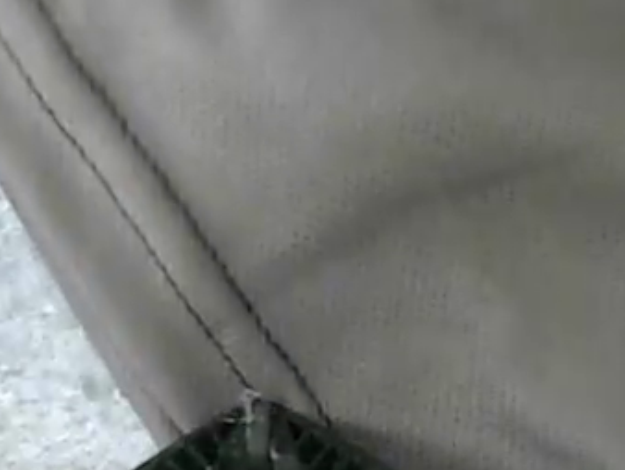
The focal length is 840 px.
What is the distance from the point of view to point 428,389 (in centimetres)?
11.9

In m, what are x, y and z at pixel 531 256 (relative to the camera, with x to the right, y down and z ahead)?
(0.030, 0.003, 0.118)

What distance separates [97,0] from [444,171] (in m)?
0.053

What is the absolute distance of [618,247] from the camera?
0.117 meters

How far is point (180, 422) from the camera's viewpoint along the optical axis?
0.394ft

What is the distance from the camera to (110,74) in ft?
0.388

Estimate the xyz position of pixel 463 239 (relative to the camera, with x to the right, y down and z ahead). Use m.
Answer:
(0.021, 0.001, 0.118)

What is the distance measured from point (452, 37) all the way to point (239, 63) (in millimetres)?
29

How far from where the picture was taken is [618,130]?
11.6cm

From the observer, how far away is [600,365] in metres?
0.117

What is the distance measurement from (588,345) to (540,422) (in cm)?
1.3

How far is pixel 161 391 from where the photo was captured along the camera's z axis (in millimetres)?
120

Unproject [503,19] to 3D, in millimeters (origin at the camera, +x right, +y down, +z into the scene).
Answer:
(26, -29, 115)

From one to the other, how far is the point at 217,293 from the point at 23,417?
0.036 m

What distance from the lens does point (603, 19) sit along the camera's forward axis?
0.378 ft

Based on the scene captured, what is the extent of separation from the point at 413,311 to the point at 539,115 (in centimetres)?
3.2

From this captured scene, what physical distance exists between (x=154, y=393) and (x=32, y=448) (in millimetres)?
23

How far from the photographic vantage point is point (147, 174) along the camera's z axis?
11.8 centimetres
